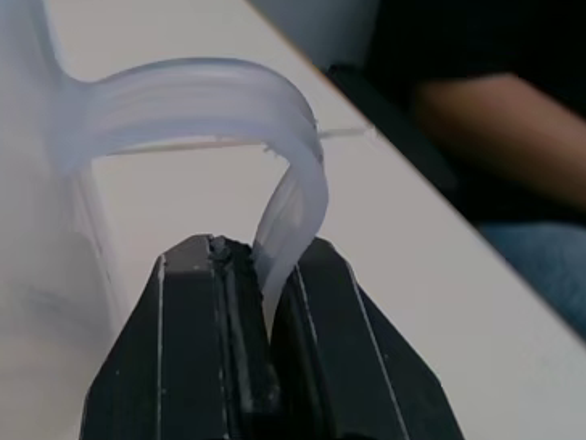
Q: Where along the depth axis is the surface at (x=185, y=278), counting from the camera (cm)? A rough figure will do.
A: ~7 cm
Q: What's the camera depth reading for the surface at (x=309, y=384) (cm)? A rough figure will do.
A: ~6 cm
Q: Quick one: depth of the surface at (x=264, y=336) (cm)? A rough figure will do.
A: ~6 cm
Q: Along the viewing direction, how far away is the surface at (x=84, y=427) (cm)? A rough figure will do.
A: ~6 cm
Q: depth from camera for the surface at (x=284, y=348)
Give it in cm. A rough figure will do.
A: ~7 cm
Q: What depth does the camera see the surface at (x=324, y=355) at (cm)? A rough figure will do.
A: ~6 cm
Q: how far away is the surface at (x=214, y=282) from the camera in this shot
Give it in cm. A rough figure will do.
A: ~7 cm
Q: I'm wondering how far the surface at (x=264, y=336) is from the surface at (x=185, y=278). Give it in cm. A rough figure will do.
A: ~1 cm
